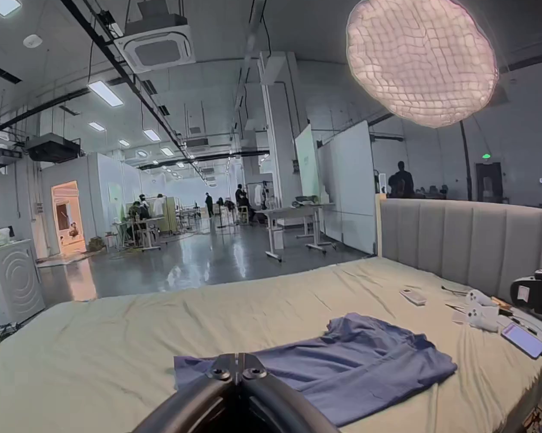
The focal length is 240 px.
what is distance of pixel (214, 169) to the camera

~743.5 cm

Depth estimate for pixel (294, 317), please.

~79.0 cm

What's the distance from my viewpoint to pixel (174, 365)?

~50.1 cm

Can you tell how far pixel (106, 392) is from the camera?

~38.5 cm

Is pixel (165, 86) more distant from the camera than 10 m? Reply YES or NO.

NO

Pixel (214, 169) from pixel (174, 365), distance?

~733.1 cm

